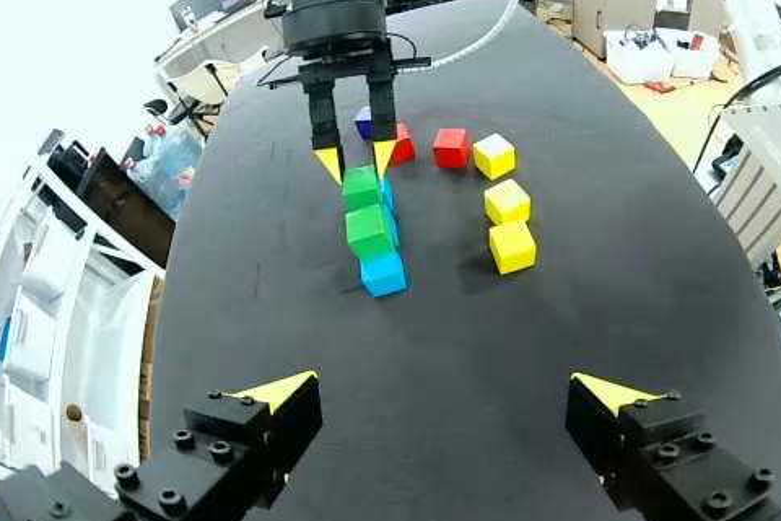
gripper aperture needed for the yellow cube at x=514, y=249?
34 millimetres.
